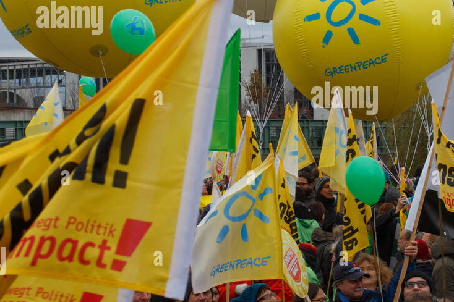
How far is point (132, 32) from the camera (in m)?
5.234
